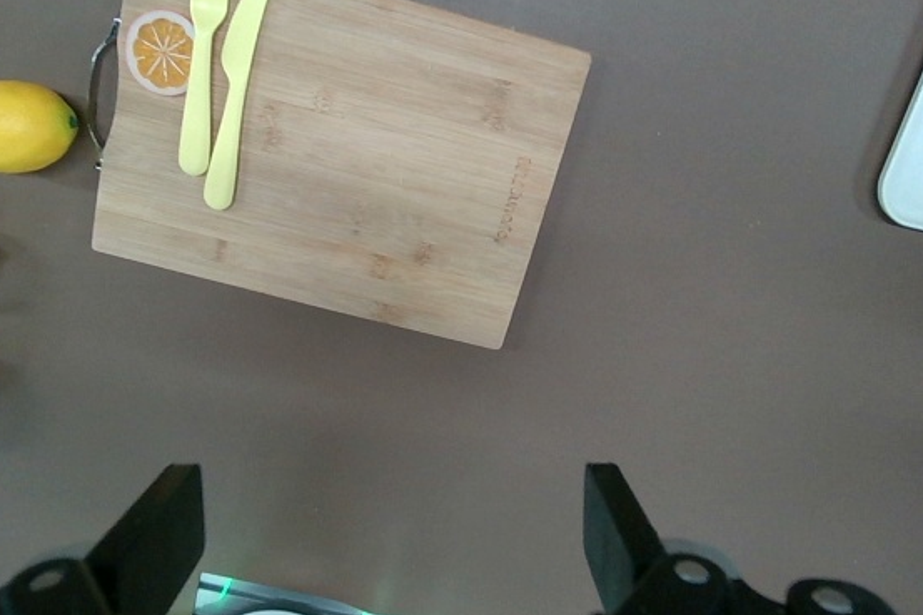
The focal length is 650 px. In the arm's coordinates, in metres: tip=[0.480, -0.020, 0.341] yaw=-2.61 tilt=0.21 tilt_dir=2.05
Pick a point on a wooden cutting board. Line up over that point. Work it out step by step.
Wooden cutting board: at (381, 159)
Where the gripper would land: (425, 185)
Error right in the picture ≈ -0.032 m
Error up in the picture ≈ 0.020 m
Picture right, in the arm's axes = (cos(yaw), sin(yaw)) = (cos(-2.61), sin(-2.61)) = (-0.862, -0.507)
Picture up, in the arm's axes = (-sin(yaw), cos(yaw)) = (0.507, -0.862)
Move = error right × picture right + error up × picture up = -0.032 × (-0.862, -0.507) + 0.020 × (0.507, -0.862) = (0.038, -0.001) m
Target = tip + move = (0.480, -0.020) + (0.038, -0.001) = (0.518, -0.021) m
Distance to move = √(0.038² + (-0.001)²) = 0.038 m
Lined up to begin with (within 0.02 m)? 0.038 ≥ 0.02, so no
